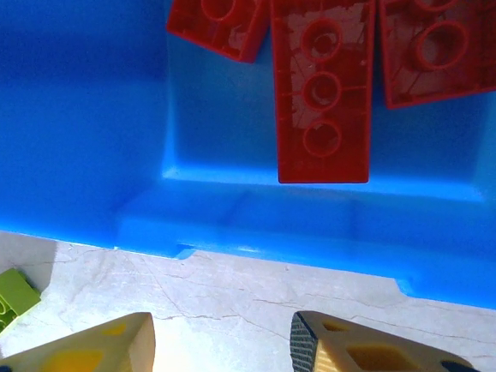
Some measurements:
If the screen darkens row by row starting at the top, which of the translucent red lego at (323, 34) or the lime-green lego at (8, 296) goes dark first? the translucent red lego
Which side of the translucent red lego at (323, 34) would you tap to send it away from the middle of the picture, right or left? left
If a box is put right beside the lime-green lego at (8, 296) on its right-hand side in the picture, is it horizontally closer to the translucent red lego at (323, 34) than the lime-green lego at (8, 296) is? yes
Between saying the blue bin at (100, 131) is on the photo's right and saying it is on the photo's left, which is the mistake, the first or the second? the first
